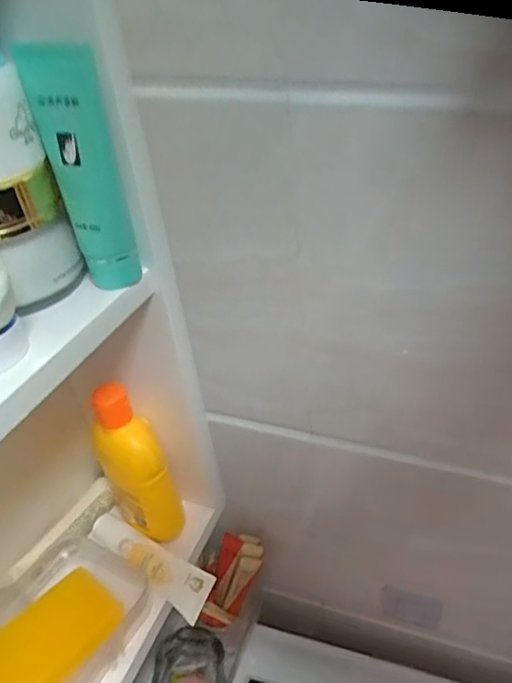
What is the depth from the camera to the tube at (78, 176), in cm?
27.8
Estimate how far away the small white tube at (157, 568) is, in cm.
41.3
